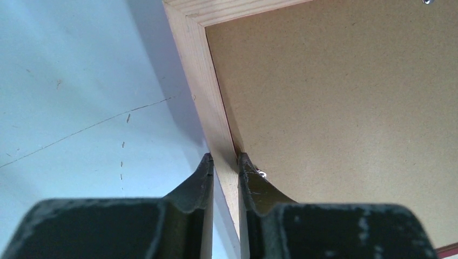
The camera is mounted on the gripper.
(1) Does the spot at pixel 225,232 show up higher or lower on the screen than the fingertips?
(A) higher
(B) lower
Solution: B
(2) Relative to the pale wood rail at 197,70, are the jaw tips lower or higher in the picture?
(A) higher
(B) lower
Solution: B
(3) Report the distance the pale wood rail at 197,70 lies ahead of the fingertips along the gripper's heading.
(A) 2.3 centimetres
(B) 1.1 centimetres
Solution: A
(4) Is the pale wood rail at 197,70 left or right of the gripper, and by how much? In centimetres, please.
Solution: left 1.6 centimetres
